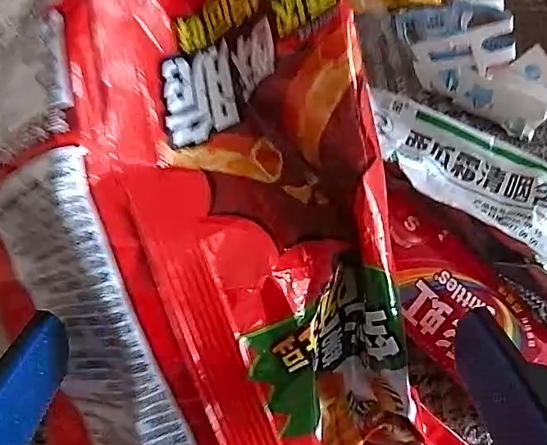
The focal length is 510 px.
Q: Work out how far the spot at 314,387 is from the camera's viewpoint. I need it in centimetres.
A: Approximately 10.6 centimetres.
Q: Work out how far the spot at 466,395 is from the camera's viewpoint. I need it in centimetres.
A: Approximately 15.9 centimetres.
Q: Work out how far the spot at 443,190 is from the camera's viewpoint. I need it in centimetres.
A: Approximately 15.3 centimetres.
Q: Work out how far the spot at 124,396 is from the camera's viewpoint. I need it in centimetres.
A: Approximately 10.3 centimetres.
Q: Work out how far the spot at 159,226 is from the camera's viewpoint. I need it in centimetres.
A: Approximately 10.2 centimetres.
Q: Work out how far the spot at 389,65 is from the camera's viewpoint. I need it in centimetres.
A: Approximately 20.9 centimetres.
